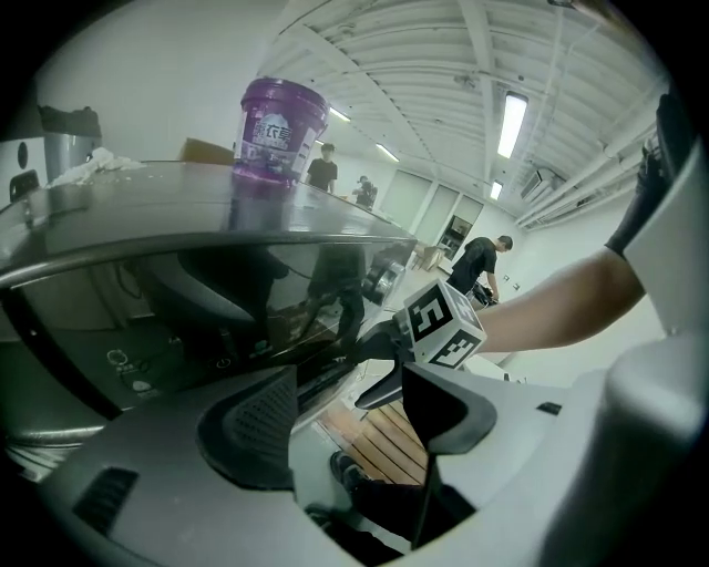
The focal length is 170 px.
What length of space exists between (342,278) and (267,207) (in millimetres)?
83

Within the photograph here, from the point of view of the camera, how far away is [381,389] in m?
0.222

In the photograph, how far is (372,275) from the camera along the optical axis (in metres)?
0.189

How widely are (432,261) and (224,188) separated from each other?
15.115 ft

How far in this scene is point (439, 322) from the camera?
0.154 metres

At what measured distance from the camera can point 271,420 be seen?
62 mm

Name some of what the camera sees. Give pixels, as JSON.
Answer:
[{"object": "dark control panel", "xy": [134, 356]}]

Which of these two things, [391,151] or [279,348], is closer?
[279,348]

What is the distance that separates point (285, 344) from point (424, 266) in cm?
454.1

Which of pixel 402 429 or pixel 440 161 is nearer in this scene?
pixel 402 429

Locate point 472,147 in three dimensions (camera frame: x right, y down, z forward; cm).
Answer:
(212.4, -239.9, 201.4)

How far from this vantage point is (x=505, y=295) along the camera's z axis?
2.986m

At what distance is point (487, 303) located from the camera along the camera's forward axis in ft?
5.863

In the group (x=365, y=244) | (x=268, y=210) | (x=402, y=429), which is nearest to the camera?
(x=268, y=210)

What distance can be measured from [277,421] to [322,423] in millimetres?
797

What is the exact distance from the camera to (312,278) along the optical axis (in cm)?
11.5

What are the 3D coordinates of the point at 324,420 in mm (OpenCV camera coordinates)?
(-118, 617, 642)

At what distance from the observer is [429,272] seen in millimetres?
4287
